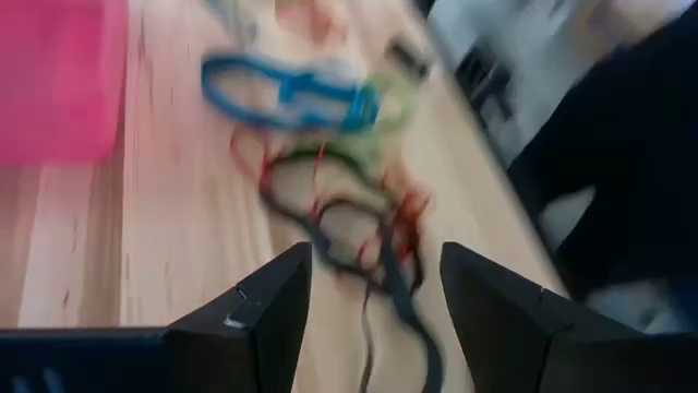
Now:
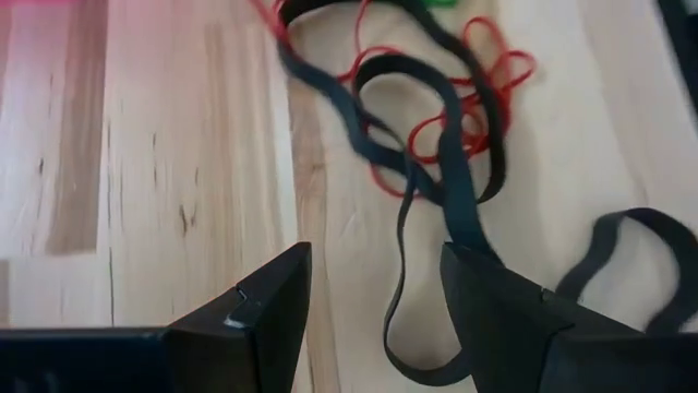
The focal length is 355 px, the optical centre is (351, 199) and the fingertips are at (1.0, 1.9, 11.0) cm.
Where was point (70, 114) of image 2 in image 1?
[92, 254]
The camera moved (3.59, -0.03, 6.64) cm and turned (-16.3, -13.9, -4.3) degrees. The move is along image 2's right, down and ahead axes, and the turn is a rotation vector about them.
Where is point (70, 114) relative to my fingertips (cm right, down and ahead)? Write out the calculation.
Same point in image 1: (92, 254)
Lens distortion: small
With the camera's turn undone = (92, 254) rotated by (16.3, 13.9, 4.3) degrees = (206, 137)
Disparity in x = 206 − 70 = 136 px
Pixels from centre = 206 − 351 = -145 px
Depth = (focal length × move right − pixels from centre × move ahead) / disparity = (355 × 3.59 − (-145) × 6.64) / 136 = (1274.45 − (-962.8)) / 136 = 2237.25 / 136 = 16.5 cm
Right of the camera ≈ -13.3 cm
Down from the camera ≈ -4.0 cm
Offset = (right, down, depth) − fingertips = (-13.3, -4.0, 16.5) − (1.0, 1.9, 11.0) = (-14.3, -5.9, 5.5) cm
If I closed now, would that point be between the fingertips? no
